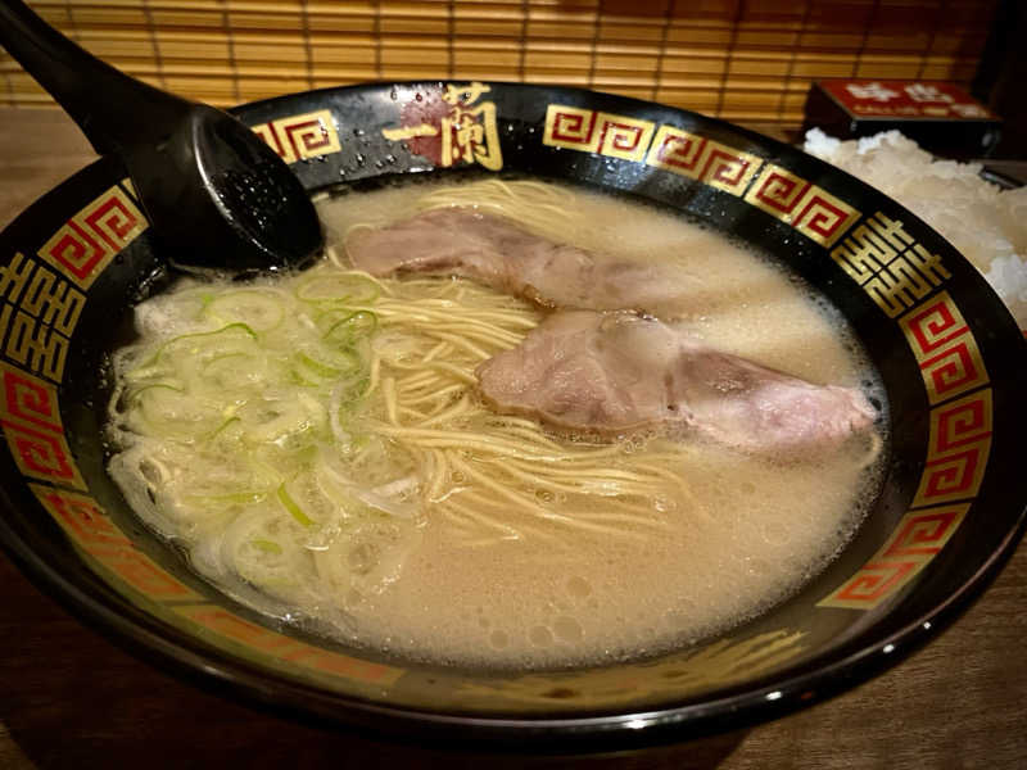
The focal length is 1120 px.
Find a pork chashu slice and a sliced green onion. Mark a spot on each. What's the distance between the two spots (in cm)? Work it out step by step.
Pork chashu slice: pixel (661, 388), depth: about 22.9 cm
Sliced green onion: pixel (248, 308), depth: about 24.5 cm
Gap in the image plane: about 9.0 cm
Depth gap = 24.5 - 22.9 = 1.6 cm
Distance = sqrt(gap in the image plane^2 + depth gap^2) = sqrt(9.0^2 + 1.6^2) = 9.1 cm
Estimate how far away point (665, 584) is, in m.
0.197
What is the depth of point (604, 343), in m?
0.236
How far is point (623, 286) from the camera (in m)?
0.261
